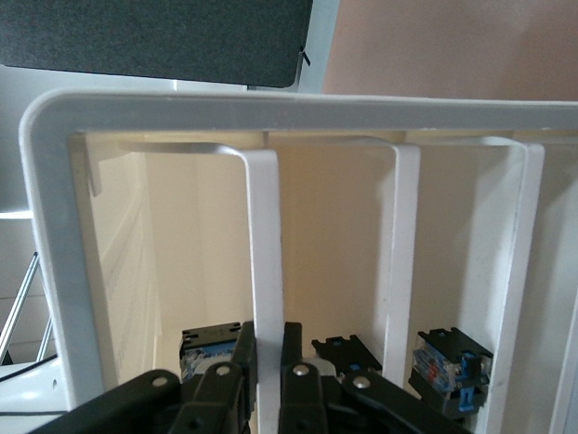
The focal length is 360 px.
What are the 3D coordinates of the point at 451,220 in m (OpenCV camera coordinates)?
(0.098, 0.002, 0.215)

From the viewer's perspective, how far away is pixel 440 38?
1.136 feet

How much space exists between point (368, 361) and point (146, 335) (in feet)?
0.51

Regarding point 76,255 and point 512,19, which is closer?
point 76,255

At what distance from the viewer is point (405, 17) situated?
39.5 centimetres

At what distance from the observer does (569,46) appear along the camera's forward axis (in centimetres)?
23.8

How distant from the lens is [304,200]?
24.8 cm

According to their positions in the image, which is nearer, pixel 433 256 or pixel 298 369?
pixel 298 369

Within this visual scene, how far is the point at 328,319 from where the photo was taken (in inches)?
9.34

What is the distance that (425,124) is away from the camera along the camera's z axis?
0.485 ft

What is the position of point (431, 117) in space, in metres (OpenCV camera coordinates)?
(0.059, -0.041, 0.148)

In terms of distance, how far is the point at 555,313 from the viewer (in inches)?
8.89

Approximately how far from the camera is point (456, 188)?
0.21 m

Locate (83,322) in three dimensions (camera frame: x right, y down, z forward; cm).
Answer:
(-7.0, 3.6, 12.3)

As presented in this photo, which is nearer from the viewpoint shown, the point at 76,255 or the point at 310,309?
the point at 76,255

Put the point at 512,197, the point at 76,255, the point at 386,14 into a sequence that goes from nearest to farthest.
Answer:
the point at 76,255
the point at 512,197
the point at 386,14

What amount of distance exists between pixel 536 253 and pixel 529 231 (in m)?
0.07

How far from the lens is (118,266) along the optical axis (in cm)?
16.7

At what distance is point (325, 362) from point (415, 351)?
8.3 cm

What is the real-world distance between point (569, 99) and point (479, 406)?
0.678ft

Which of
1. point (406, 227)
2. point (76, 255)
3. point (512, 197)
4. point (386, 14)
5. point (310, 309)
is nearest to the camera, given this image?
point (76, 255)

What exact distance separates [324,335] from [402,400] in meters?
0.14
